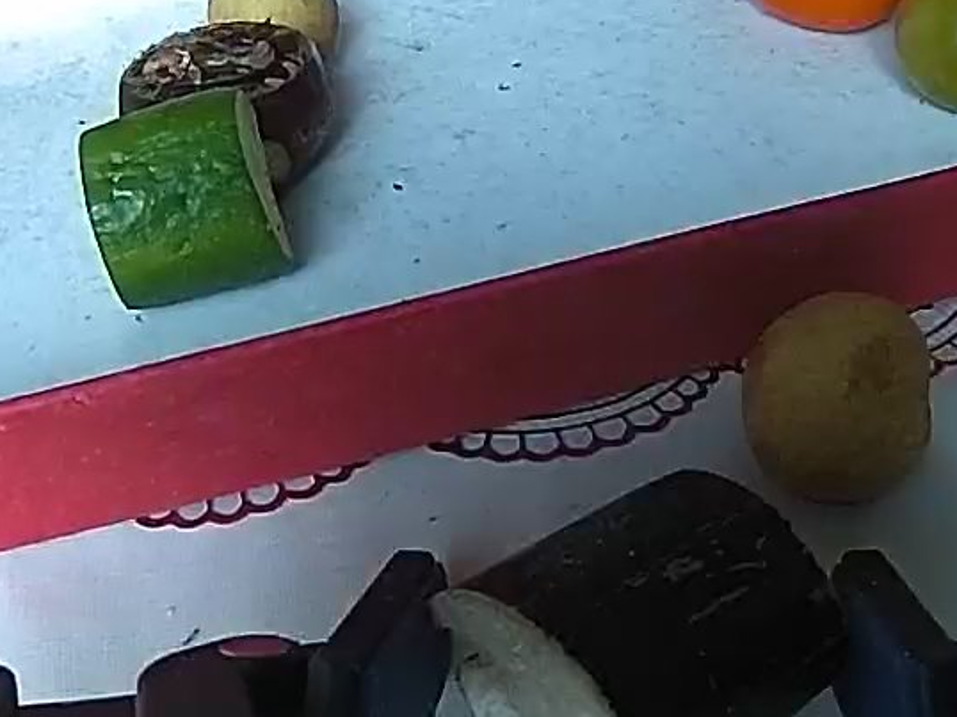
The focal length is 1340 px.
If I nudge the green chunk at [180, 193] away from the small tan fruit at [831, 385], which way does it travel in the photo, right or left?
left

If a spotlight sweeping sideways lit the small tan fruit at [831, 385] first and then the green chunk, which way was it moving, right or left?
left

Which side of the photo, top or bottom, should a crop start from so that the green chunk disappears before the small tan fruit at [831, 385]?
top

